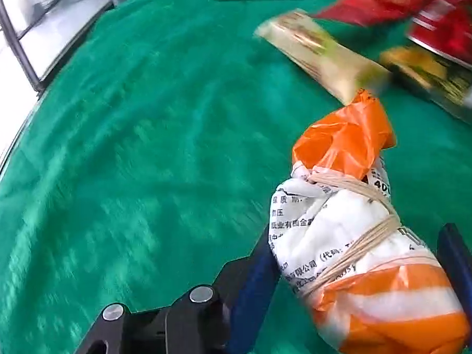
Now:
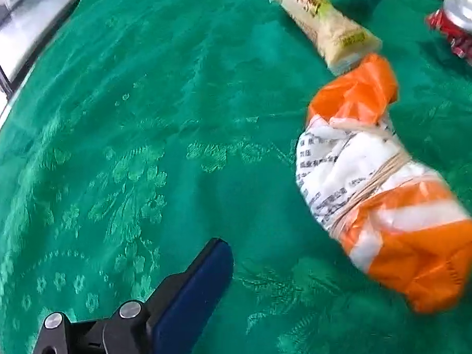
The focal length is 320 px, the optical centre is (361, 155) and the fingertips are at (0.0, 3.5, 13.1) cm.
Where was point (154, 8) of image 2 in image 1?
[167, 37]
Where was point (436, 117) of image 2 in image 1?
[451, 189]
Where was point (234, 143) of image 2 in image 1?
[228, 209]
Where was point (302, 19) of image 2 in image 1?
[301, 58]
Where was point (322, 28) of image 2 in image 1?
[329, 69]
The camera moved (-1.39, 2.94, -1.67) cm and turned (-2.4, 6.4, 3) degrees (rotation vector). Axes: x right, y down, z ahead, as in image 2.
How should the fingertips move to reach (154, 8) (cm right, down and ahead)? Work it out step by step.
Same point in image 1: (167, 37)
Lens distortion: too large to triangulate
Depth by eye ≈ 21.7 cm
Right of the camera ≈ -18.3 cm
Down from the camera ≈ -13.0 cm
Offset = (right, down, depth) − fingertips = (-18.3, -13.0, 21.7) − (0.0, 3.5, 13.1) = (-18.3, -16.5, 8.6) cm
If I closed now, would that point be between the fingertips? no
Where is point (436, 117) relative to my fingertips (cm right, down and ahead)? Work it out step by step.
Same point in image 1: (451, 189)
Lens distortion: small
Without the rotation = (451, 189) rotated by (2.4, -6.4, -3) degrees = (414, 171)
Parallax in y = 171 − 117 = 54 px
Pixels from centre = 171 − 155 = 16 px
Depth = (focal length × move down − pixels from centre × move ahead) / parallax = (320 × 2.94 − 16 × (-1.67)) / 54 = (940.8 − (-26.72)) / 54 = 967.52 / 54 = 17.9 cm
Right of the camera = (x − centre x) × depth / focal length = (436 − 361) × 17.9 / 320 = 4.2 cm
Down from the camera = (y − centre y) × depth / focal length = (117 − 155) × 17.9 / 320 = -2.1 cm
Offset = (right, down, depth) − fingertips = (4.2, -2.1, 17.9) − (0.0, 3.5, 13.1) = (4.2, -5.6, 4.8) cm
If I closed now, would that point be between the fingertips? no
